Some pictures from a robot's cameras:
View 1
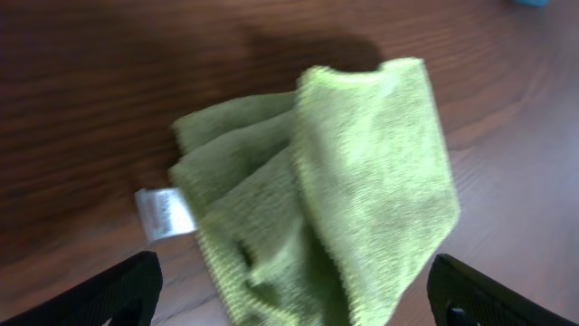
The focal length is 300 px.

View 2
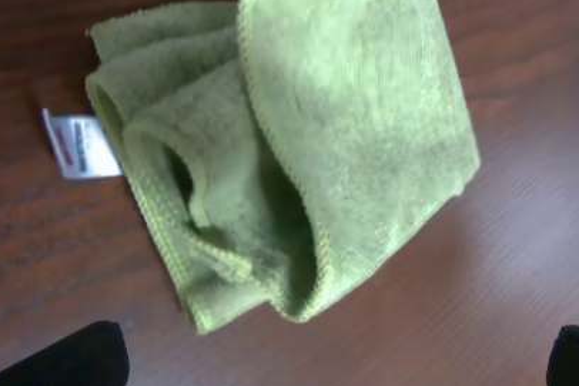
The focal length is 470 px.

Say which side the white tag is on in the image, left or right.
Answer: left
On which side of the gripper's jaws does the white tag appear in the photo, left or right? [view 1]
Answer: left
